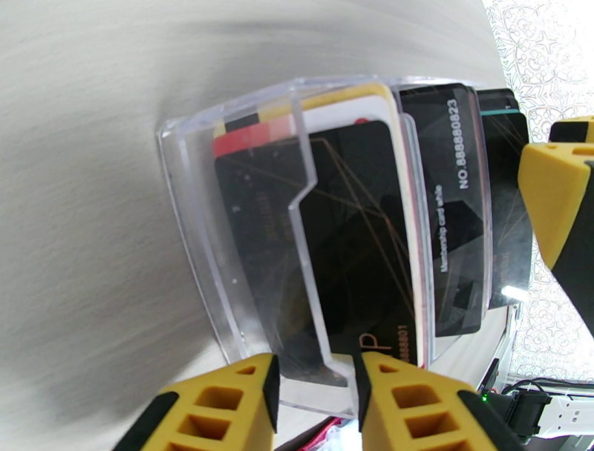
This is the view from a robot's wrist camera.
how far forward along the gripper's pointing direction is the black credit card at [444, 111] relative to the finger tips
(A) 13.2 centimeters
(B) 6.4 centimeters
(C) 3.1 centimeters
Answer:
(C) 3.1 centimeters
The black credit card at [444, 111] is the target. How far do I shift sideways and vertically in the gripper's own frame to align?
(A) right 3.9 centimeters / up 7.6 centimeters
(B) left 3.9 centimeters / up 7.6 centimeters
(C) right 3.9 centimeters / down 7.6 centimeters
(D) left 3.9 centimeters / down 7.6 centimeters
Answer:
(A) right 3.9 centimeters / up 7.6 centimeters
